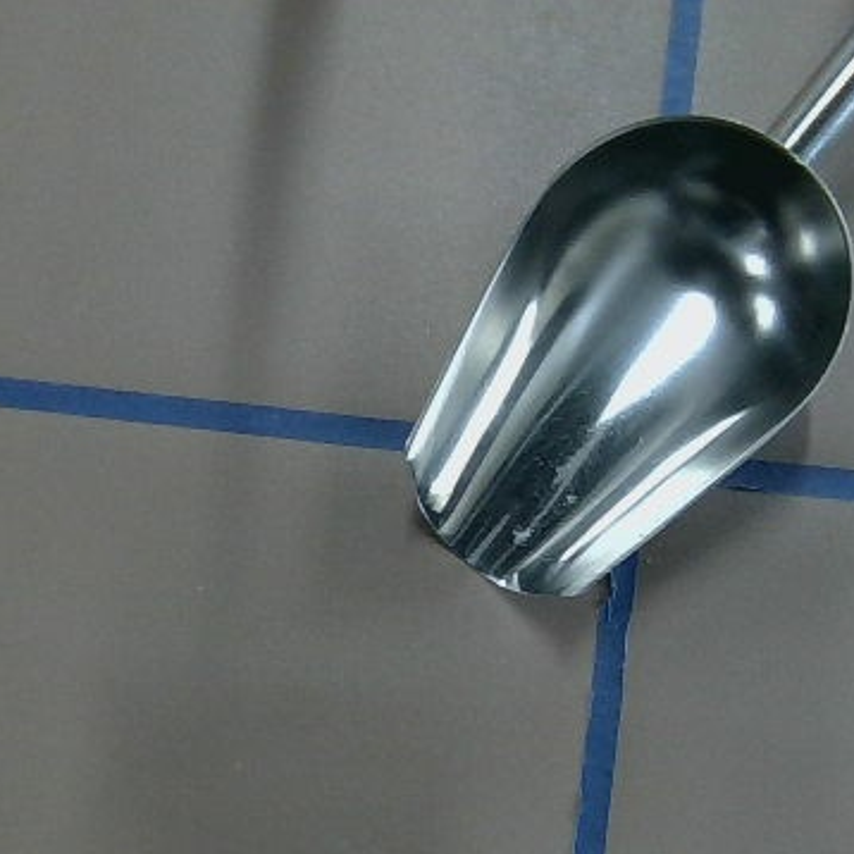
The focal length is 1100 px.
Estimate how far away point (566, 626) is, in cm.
34.9
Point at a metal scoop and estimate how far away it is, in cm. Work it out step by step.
Pixel: (657, 328)
Edge pixels: (549, 190), (833, 352)
Size in pixels = sqrt((833 - 549)^2 + (352 - 190)^2) = 327 px
Physical size: about 9.4 cm
Distance from the camera = focal length * physical size / size in pixels = 1100 * 9.4 / 327 = 31.6 cm
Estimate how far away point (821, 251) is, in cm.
31.1
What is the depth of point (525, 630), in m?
0.349
